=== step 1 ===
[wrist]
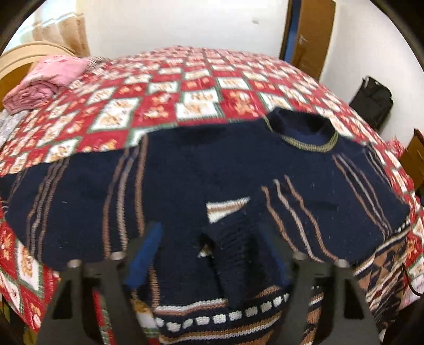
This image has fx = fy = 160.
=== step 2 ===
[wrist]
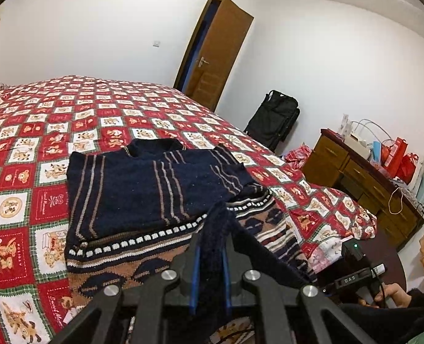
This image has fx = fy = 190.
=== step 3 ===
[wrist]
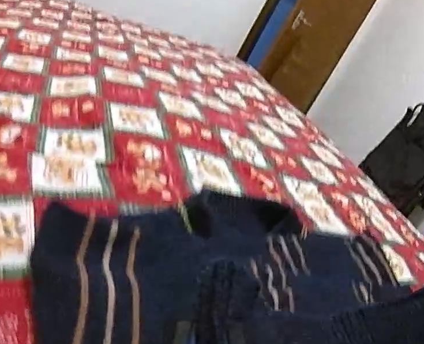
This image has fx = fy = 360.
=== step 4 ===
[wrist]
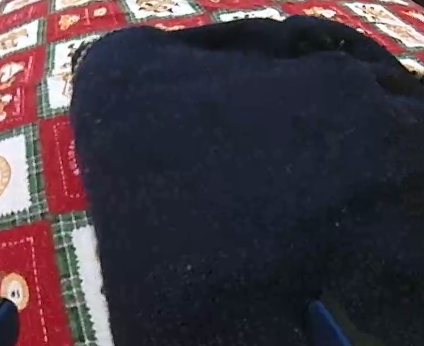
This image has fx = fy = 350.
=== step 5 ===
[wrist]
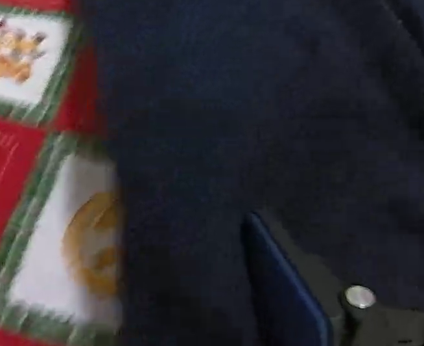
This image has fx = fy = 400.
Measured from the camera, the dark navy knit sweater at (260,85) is 0.150 meters away.
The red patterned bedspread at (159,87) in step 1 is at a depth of 0.369 meters.
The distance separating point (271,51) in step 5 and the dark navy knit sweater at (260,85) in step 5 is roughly 0.022 meters.
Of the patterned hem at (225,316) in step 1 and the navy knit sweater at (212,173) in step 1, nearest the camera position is the patterned hem.
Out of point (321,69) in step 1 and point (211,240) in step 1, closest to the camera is point (211,240) in step 1.
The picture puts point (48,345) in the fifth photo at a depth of 0.132 meters.
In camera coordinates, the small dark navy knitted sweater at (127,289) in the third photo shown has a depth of 0.224 meters.
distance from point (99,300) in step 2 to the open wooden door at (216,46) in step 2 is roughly 2.863 meters
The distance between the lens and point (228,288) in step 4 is 0.108 meters.
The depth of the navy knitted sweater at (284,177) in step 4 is 0.133 meters.
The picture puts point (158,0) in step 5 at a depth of 0.163 meters.
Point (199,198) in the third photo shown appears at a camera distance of 0.344 meters.
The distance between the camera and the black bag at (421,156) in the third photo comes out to 1.973 meters.
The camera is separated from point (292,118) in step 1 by 0.245 meters.
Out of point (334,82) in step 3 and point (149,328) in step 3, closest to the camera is point (149,328) in step 3.
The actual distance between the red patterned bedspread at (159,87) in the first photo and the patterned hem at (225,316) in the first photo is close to 0.471 meters.
